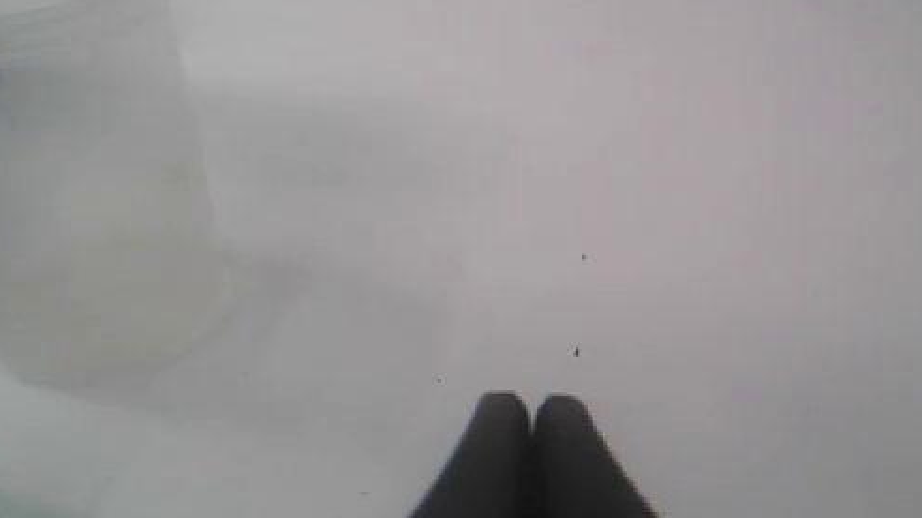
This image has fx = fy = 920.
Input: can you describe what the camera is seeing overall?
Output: a pale, mostly empty white surface fills the view, with a few tiny dark specks scattered on it. a translucent container is partly visible at the left, casting a soft shadow. two dark gripper fingertips poke up from the bottom edge.
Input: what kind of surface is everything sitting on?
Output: it's a plain white surface with a few small dark specks.
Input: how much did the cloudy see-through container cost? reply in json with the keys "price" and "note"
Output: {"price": null, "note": "can't tell the price from a photo"}
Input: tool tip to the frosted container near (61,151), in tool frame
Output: The move is 0.129 m left, 0.006 m up and 0.155 m forward.
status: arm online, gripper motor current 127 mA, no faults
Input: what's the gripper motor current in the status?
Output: 127 mA
